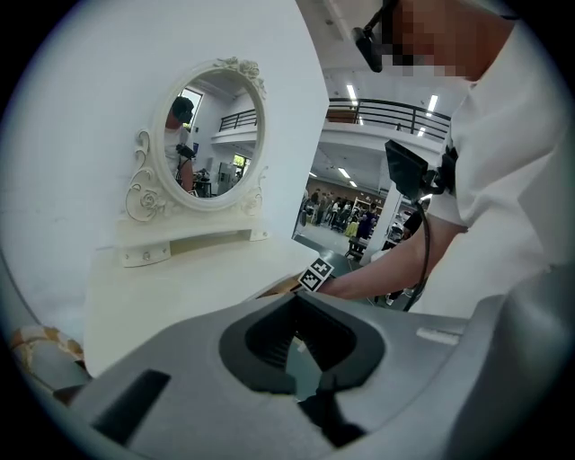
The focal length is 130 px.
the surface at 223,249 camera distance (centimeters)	57.8
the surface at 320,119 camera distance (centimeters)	104.4
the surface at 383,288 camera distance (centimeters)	30.9
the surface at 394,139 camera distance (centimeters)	194.6
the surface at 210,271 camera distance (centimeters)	42.5
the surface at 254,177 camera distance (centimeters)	71.0
